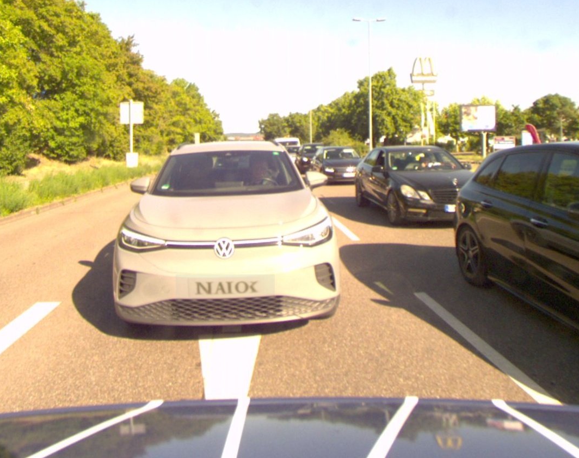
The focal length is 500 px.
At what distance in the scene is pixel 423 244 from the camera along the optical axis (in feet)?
27.9

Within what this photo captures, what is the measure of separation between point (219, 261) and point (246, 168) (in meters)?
1.82

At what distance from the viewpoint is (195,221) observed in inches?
168

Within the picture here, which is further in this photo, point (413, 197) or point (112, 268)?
point (413, 197)

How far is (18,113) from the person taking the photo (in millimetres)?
19053

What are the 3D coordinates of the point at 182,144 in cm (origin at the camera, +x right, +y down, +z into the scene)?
(-1714, -1314, 7452)

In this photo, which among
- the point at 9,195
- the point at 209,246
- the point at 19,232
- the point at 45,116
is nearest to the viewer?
the point at 209,246

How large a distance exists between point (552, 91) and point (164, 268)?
73987 mm

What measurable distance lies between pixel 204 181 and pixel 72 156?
27.6m

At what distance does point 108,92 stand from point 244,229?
2911 cm

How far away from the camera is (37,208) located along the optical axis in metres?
12.5

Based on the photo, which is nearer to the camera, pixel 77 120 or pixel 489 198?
pixel 489 198

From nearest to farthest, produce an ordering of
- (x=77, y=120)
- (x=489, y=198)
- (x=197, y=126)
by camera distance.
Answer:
(x=489, y=198), (x=77, y=120), (x=197, y=126)

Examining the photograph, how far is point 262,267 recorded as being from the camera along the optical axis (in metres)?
3.67

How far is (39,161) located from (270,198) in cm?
2493

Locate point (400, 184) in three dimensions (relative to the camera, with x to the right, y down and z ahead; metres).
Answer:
(2.01, -0.87, 9.47)

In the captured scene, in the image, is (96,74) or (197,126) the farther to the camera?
(197,126)

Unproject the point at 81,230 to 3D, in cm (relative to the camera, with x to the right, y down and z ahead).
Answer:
(-455, 2, 1043)

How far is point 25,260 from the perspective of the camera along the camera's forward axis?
7.69 meters

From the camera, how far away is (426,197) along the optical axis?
8888mm

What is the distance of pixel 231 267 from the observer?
365 centimetres

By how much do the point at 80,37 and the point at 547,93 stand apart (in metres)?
60.3

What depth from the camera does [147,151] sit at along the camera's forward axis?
5451cm
